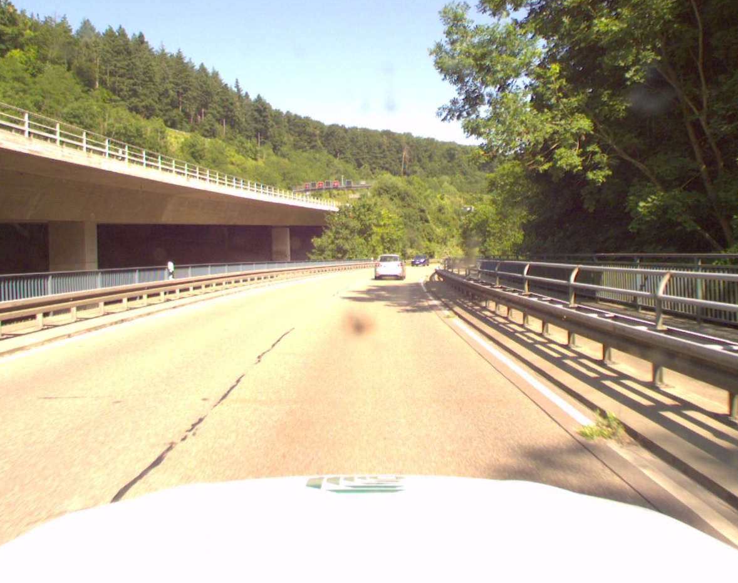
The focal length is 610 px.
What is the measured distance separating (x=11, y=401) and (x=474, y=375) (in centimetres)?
518

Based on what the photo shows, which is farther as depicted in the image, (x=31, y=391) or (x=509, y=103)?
(x=509, y=103)

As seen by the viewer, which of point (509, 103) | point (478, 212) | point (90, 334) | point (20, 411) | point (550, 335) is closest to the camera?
point (20, 411)

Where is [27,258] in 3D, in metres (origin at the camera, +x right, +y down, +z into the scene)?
(-42.47, -4.13, 73.95)

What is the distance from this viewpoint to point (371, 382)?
7.23m

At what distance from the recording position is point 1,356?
28.9ft

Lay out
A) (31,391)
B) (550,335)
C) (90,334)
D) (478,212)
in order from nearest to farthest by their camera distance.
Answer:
(31,391) → (550,335) → (90,334) → (478,212)

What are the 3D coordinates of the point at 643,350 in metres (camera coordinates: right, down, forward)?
(2.67, 0.56, 6.12)

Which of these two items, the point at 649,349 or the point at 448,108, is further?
the point at 448,108

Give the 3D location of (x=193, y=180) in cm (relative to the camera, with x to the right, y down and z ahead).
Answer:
(-1284, -809, 4355)

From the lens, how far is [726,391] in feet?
15.3

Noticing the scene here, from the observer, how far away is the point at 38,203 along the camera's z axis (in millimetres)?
32404

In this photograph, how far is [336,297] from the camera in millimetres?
21673

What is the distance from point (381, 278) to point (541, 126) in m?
23.0

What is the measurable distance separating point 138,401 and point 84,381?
150cm

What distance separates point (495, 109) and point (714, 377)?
32.4ft

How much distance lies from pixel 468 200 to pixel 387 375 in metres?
49.5

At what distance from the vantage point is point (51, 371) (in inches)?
312

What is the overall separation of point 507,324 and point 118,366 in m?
7.55

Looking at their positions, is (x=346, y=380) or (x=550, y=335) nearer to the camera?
(x=346, y=380)

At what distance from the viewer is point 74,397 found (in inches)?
251

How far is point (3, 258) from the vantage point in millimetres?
73606

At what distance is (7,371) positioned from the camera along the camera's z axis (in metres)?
7.80
